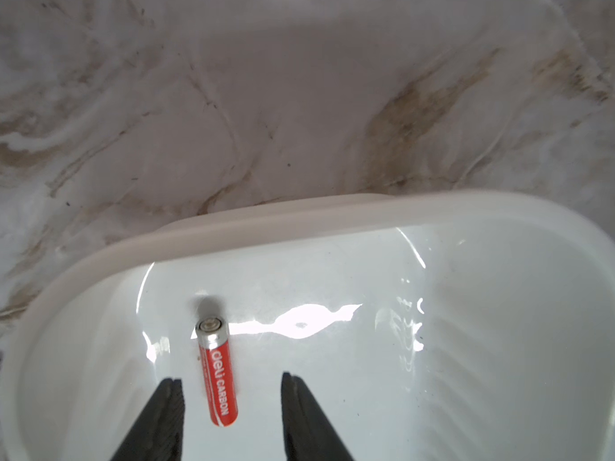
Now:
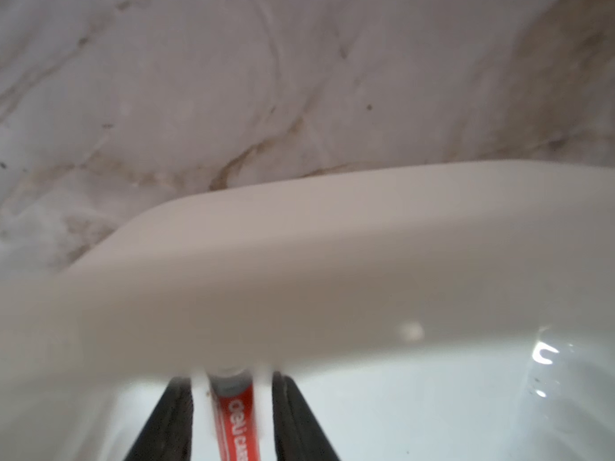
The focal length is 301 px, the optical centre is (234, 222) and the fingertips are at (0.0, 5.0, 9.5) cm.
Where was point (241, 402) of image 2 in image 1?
[220, 353]
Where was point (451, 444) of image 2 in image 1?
[376, 394]
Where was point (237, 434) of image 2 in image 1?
[218, 377]
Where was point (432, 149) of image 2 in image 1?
[329, 187]
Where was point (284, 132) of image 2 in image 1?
[240, 180]
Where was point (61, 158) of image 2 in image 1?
[105, 198]
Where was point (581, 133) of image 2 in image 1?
[414, 177]
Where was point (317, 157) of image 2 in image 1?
[261, 194]
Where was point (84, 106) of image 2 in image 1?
[120, 168]
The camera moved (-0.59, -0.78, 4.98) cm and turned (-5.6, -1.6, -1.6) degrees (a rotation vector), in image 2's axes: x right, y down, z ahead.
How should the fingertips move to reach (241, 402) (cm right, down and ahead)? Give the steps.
In image 1: (220, 353)
Lens distortion: small
Corrected for the turn = (220, 353) rotated by (5.6, 1.6, 1.6) degrees = (226, 319)
Parallax in y = 319 - 402 = -83 px
Pixels from centre = 319 - 222 = 97 px
Depth = (focal length · move down - pixels from centre · move ahead) / parallax = (301 · (-0.78) - 97 · 4.98) / (-83) = (-234.78 - 483.06) / (-83) = -717.84 / (-83) = 8.6 cm
Right of the camera ≈ 0.2 cm
Down from the camera ≈ 4.8 cm
From the fingertips = (right, down, depth) - fingertips = (0.2, 4.8, 8.6) - (0.0, 5.0, 9.5) = (0.2, -0.2, -0.9) cm
Between the fingers? yes
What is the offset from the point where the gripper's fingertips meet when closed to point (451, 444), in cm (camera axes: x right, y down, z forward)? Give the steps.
In image 1: (376, 394)
Lens distortion: small
Corrected for the turn = (376, 394) rotated by (5.6, 1.6, 1.6) degrees = (375, 363)
Parallax in y = 363 - 444 = -81 px
Pixels from centre = 363 - 222 = 141 px
Depth = (focal length · move down - pixels from centre · move ahead) / parallax = (301 · (-0.78) - 141 · 4.98) / (-81) = (-234.78 - 702.18) / (-81) = -936.96 / (-81) = 11.6 cm
Right of the camera ≈ 8.4 cm
Down from the camera ≈ 8.0 cm
From the fingertips = (right, down, depth) - fingertips = (8.4, 8.0, 11.6) - (0.0, 5.0, 9.5) = (8.4, 3.0, 2.1) cm
Between the fingers? no
